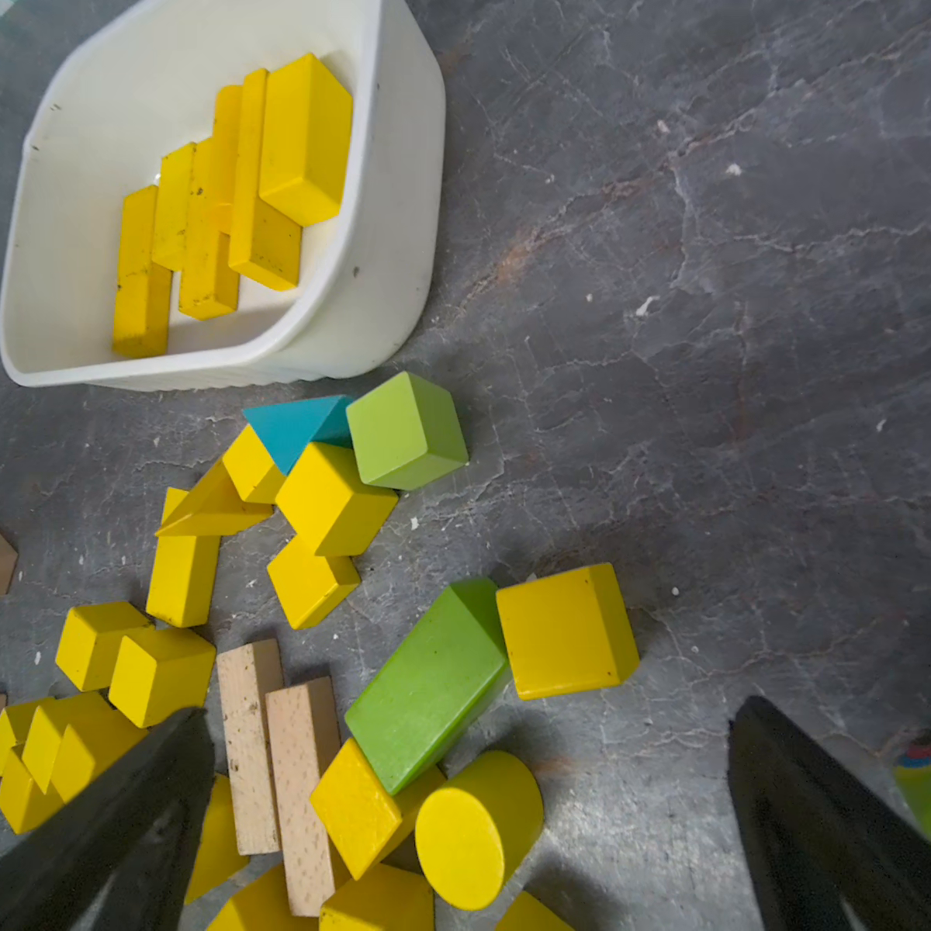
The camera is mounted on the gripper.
Q: Confirm or deny: the short cylinder is wider than 0.071 m.
A: No.
Q: Say the depth of the short cylinder. Give it in m. Roughly is fine. Tell me briefly.
A: Roughly 0.15 m.
Q: Find the distance between the short cylinder @ x=477, y=831 and the green bar @ x=428, y=683. Give it in m. Roughly is fine. Answer in a sentence.
A: They're about 0.04 m apart.
